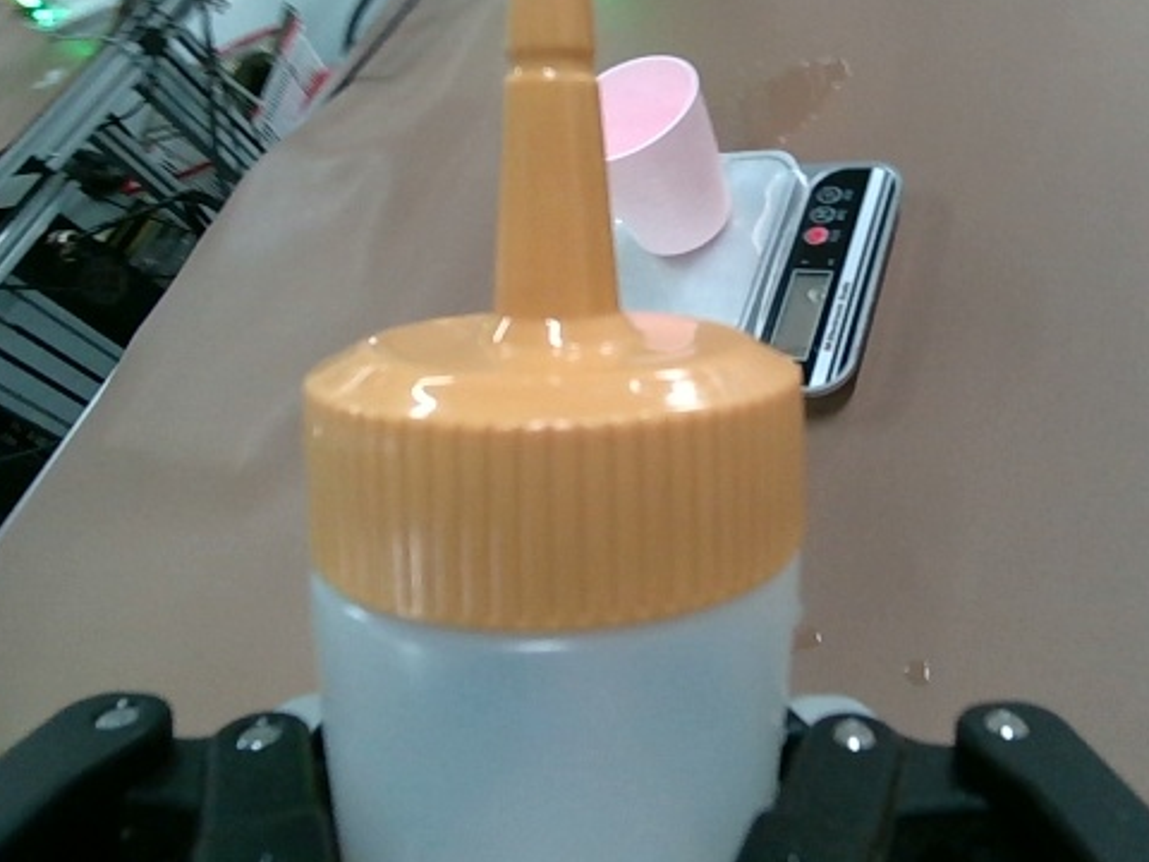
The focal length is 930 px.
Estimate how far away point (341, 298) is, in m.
0.68
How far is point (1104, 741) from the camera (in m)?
0.32
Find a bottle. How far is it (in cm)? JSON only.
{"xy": [556, 480], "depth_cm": 8.6}
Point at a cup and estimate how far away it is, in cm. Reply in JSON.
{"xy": [669, 192], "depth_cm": 45.8}
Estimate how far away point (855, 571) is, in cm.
39.8
